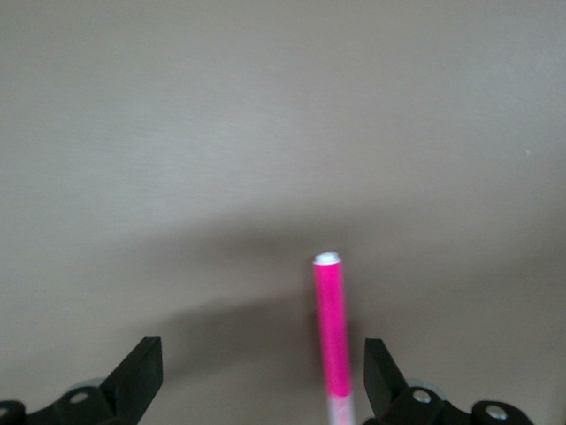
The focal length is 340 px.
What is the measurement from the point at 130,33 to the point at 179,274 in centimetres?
14.5

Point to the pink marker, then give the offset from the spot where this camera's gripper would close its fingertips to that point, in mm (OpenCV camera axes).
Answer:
[332,328], offset (40, 8, 52)

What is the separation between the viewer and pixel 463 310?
240 mm

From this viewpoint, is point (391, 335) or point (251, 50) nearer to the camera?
point (251, 50)

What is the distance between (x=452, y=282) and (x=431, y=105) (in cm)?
12.1

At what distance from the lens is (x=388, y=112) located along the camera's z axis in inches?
8.73

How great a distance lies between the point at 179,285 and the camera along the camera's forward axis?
0.698 ft

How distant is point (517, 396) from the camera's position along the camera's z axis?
0.251 metres

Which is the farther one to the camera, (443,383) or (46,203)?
(443,383)

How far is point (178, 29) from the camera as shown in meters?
0.201

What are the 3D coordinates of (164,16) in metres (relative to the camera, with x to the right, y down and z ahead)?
(-0.071, -0.117, 0.199)

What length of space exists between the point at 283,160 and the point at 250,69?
0.192ft

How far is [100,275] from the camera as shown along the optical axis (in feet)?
0.676

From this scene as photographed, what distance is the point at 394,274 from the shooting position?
0.758ft

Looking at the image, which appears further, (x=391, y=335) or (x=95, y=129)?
(x=391, y=335)

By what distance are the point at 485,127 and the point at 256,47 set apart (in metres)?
0.161

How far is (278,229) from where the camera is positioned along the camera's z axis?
0.218 meters

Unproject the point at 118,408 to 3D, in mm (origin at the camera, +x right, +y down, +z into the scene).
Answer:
(-55, 63, 112)
